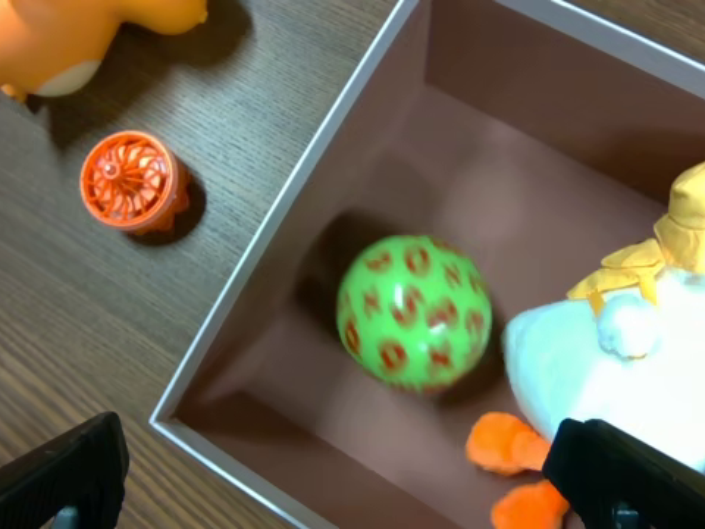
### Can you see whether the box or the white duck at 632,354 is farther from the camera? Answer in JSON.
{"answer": "box"}

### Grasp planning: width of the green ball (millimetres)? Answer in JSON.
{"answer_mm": 61}

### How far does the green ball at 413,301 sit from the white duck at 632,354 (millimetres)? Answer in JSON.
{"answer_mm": 76}

